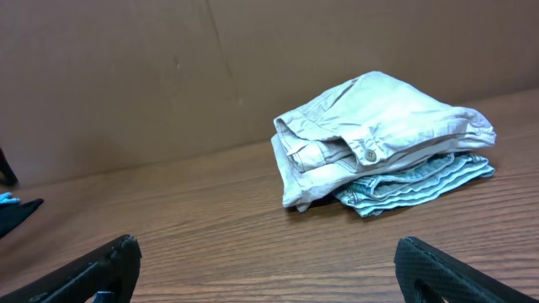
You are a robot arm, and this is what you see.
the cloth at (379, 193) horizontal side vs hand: Right
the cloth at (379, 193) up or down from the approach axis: Down
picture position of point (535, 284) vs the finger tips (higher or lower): Lower
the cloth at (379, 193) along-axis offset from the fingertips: 0.213 meters
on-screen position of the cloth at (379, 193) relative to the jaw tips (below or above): Above
